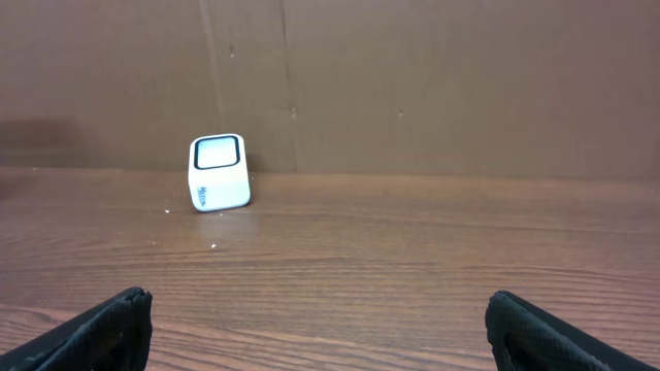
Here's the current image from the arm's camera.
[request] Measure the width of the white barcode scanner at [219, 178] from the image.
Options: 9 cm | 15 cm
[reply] 9 cm
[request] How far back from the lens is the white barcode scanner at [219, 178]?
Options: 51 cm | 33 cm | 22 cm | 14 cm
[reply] 51 cm
